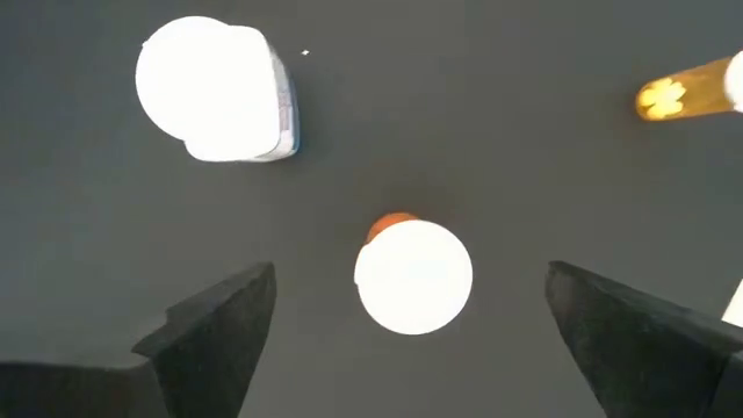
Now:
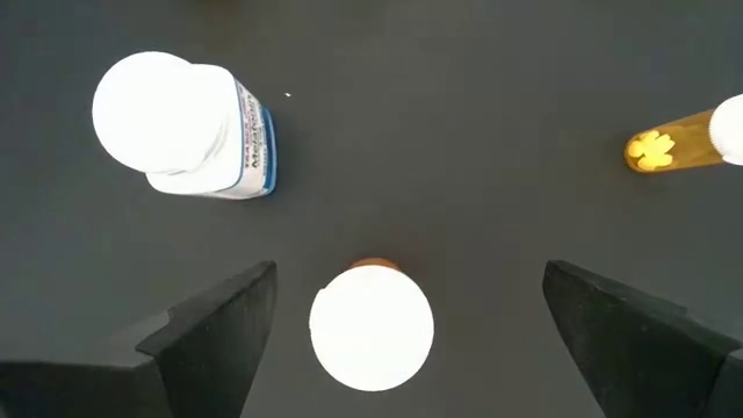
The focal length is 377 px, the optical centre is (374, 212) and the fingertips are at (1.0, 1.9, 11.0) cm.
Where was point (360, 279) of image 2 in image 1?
[400, 239]
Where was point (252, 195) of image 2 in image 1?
[279, 157]
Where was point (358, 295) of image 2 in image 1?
[401, 254]
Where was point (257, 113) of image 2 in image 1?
[283, 73]
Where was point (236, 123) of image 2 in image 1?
[271, 88]
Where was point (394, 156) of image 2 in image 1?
[413, 111]
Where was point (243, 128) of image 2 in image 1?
[277, 93]
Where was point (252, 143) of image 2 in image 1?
[283, 106]
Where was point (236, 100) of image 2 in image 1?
[269, 63]
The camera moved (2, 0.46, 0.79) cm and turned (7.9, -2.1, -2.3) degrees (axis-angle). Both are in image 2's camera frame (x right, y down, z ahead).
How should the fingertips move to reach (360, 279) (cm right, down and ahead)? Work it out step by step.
In image 1: (400, 239)
Lens distortion: small
Corrected for the turn = (400, 239) rotated by (-7.9, 2.1, 2.3) degrees = (412, 294)
Parallax in x = 412 - 360 = 52 px
Pixels from centre = 412 - 374 = 38 px
Depth = (focal length * move right - pixels from centre * move ahead) / parallax = (377 * 2 - 38 * 0.79) / 52 = (754 - 30.02) / 52 = 723.98 / 52 = 13.9 cm
Right of the camera = (x - centre x) * depth / focal length = (360 - 374) * 13.9 / 377 = -0.5 cm
Down from the camera = (y - centre y) * depth / focal length = (279 - 212) * 13.9 / 377 = 2.5 cm
From the fingertips = (right, down, depth) - fingertips = (-0.5, 2.5, 13.9) - (1.0, 1.9, 11.0) = (-1.5, 0.6, 2.9) cm
Between the fingers? no
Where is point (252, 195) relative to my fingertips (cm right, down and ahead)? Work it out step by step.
In image 1: (279, 157)
Lens distortion: small
Corrected for the turn = (279, 157) rotated by (-7.9, 2.1, 2.3) degrees = (296, 206)
Parallax in x = 296 - 252 = 44 px
Pixels from centre = 296 - 374 = -78 px
Depth = (focal length * move right - pixels from centre * move ahead) / parallax = (377 * 2 - (-78) * 0.79) / 44 = (754 - (-61.62)) / 44 = 815.62 / 44 = 18.5 cm
Right of the camera = (x - centre x) * depth / focal length = (252 - 374) * 18.5 / 377 = -6.0 cm
Down from the camera = (y - centre y) * depth / focal length = (195 - 212) * 18.5 / 377 = -0.8 cm
From the fingertips = (right, down, depth) - fingertips = (-6.0, -0.8, 18.5) - (1.0, 1.9, 11.0) = (-7.0, -2.7, 7.5) cm
Between the fingers? no
